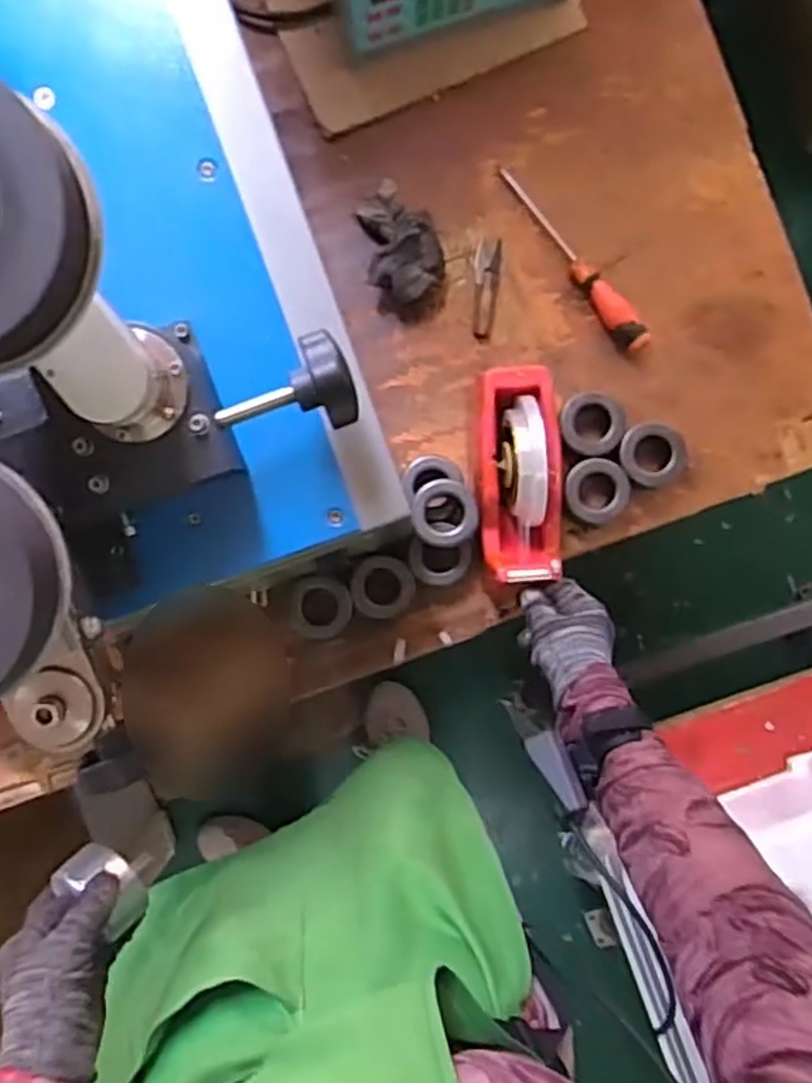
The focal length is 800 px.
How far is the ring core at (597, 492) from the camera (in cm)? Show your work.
Opposite edges: (596, 457), (596, 527)
Real size ≈ 6.7 cm
Size in the image = 527 - 457 = 70 px
Depth = focal length * real size / size in the image = 800 * 6.7 / 70 = 76.6 cm
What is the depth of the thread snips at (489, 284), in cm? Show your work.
Opposite edges: (490, 241), (482, 342)
Real size ≈ 10.1 cm
Size in the image = sqrt((490 - 482)^2 + (342 - 241)^2) = 101 px
Depth = focal length * real size / size in the image = 800 * 10.1 / 101 = 80.0 cm
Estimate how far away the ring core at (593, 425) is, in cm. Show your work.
Opposite edges: (559, 424), (626, 424)
Real size ≈ 6.4 cm
Size in the image = 626 - 559 = 67 px
Depth = focal length * real size / size in the image = 800 * 6.4 / 67 = 76.4 cm
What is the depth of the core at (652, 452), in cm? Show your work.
Opposite edges: (618, 456), (687, 456)
Real size ≈ 6.6 cm
Size in the image = 687 - 618 = 69 px
Depth = focal length * real size / size in the image = 800 * 6.6 / 69 = 76.5 cm
